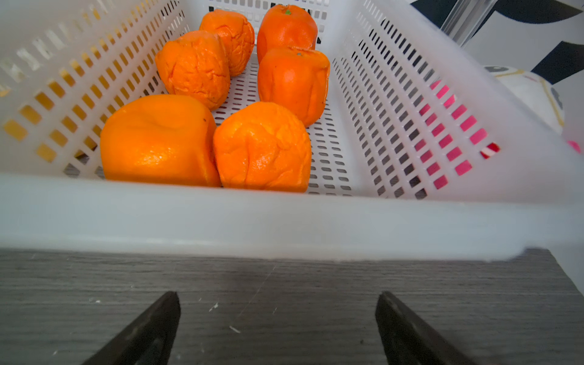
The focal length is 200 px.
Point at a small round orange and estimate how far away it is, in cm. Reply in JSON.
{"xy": [191, 58], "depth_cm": 17.0}
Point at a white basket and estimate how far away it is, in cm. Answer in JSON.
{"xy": [78, 50], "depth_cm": 13.2}
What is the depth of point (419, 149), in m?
0.144
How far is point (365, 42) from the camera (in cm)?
22.4
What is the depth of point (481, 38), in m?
0.352
